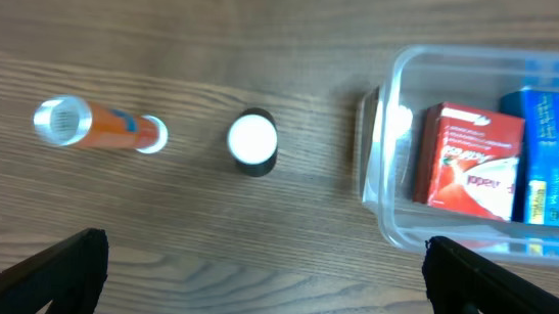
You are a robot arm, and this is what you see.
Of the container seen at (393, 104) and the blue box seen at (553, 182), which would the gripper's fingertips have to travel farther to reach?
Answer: blue box
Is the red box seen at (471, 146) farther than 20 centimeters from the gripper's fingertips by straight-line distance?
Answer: Yes
